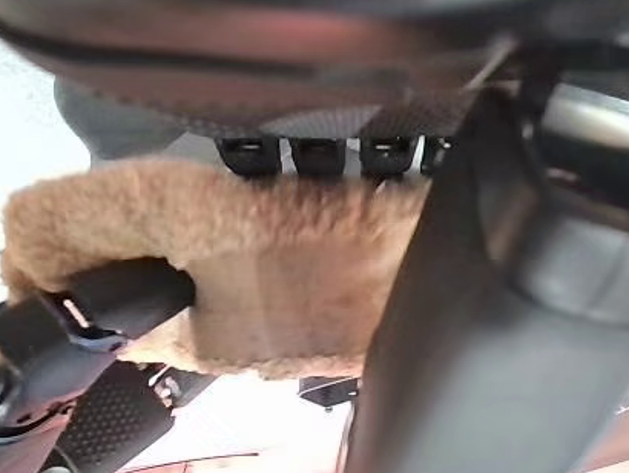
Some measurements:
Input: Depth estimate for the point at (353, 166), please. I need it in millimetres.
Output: 119 millimetres
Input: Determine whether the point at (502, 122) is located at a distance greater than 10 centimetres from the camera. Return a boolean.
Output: false
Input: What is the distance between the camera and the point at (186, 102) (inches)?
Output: 2.8 inches
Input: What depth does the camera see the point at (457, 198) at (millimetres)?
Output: 61 millimetres
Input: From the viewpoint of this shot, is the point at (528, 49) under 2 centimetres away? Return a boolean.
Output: false
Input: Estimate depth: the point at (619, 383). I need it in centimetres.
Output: 6.0 centimetres
